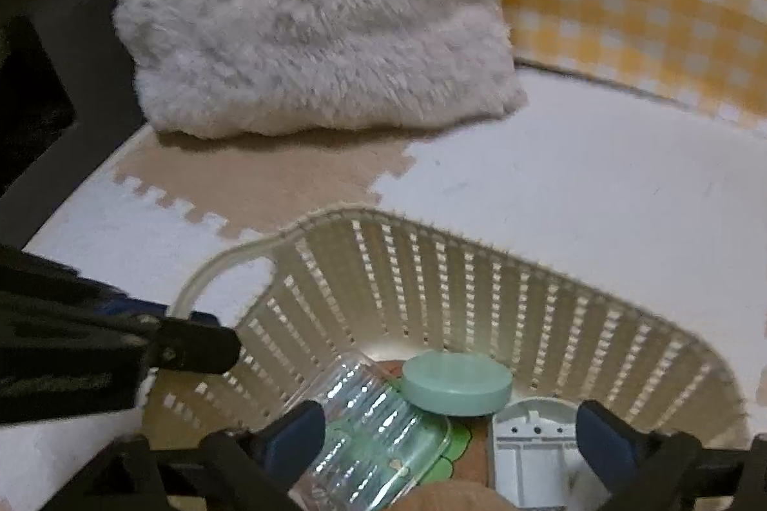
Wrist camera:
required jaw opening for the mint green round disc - 0.048 m
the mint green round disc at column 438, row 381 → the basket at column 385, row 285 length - 0.054 m
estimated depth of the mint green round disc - 0.208 m
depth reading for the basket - 0.228 m
